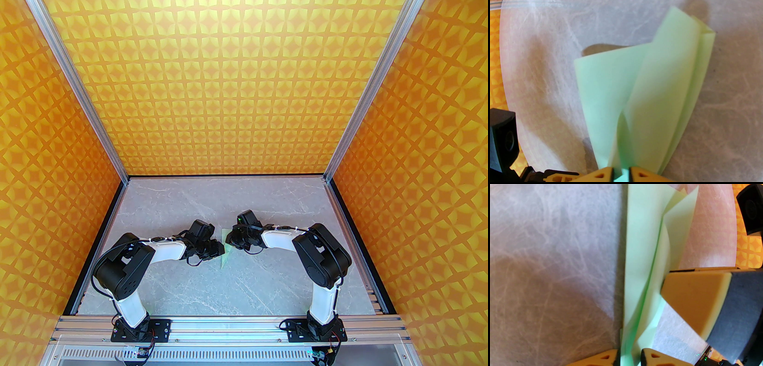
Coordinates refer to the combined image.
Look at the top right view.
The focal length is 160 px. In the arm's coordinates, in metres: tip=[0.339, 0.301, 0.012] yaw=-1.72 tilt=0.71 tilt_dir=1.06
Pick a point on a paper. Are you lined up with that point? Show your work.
Paper: at (652, 79)
Spot straight below the gripper: (622, 166)
Gap right in the image: about 0.016 m
Gap up in the image: about 0.057 m
Image right, in the arm's axes = (cos(yaw), sin(yaw)) = (cos(-1.72), sin(-1.72)) = (-0.149, -0.989)
Image up, in the arm's axes = (-sin(yaw), cos(yaw)) = (0.989, -0.149)
Move = gap right * image right + gap up * image up = 0.016 * (-0.149, -0.989) + 0.057 * (0.989, -0.149) = (0.054, -0.024) m
Target = tip + move = (0.339, 0.301) + (0.054, -0.024) = (0.393, 0.277) m
Length of the move = sqrt(0.054^2 + (-0.024)^2) = 0.059 m
Lined up (within 0.02 m)? 0.059 >= 0.02, so no
